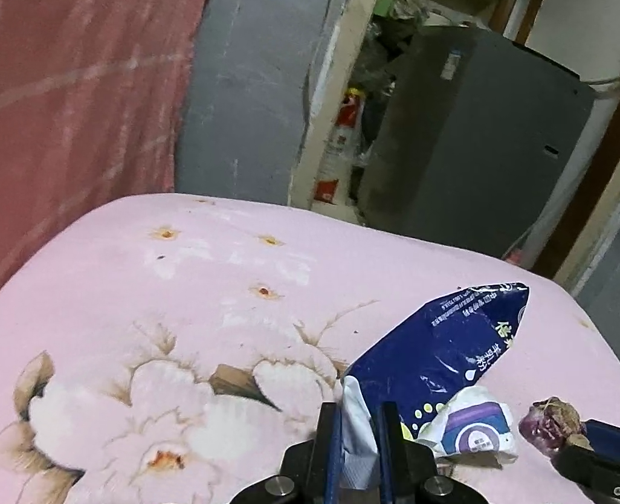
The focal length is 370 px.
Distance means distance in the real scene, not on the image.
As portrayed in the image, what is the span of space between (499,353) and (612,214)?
32.91 inches

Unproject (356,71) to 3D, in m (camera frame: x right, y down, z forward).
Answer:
(0.176, -0.792, 1.463)

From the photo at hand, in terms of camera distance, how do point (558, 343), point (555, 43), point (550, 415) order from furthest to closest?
point (555, 43) > point (558, 343) > point (550, 415)

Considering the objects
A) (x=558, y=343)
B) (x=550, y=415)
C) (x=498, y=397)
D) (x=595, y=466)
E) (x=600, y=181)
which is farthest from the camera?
(x=600, y=181)

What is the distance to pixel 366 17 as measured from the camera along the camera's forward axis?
515mm

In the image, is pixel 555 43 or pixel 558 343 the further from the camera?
pixel 555 43

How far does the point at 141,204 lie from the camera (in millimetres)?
252

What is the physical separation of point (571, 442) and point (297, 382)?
0.471 ft

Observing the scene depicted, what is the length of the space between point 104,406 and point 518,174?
1.212 m

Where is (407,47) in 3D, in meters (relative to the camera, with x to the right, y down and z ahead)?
(0.350, -0.830, 1.278)

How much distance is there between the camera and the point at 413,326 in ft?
0.494

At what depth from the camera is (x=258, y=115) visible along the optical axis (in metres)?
0.587

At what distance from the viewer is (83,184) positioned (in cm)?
28.0

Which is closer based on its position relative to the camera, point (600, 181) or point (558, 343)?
point (558, 343)

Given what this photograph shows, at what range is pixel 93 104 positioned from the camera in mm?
254

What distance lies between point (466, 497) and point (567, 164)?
132.5 cm

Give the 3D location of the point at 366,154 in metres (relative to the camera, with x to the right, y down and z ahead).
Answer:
(0.234, -0.428, 1.561)

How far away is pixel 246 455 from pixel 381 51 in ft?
5.298

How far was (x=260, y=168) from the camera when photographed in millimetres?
637

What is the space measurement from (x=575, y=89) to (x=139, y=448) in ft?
4.347

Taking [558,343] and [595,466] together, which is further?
[558,343]

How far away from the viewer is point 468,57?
0.852 m

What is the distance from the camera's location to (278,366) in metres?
0.161
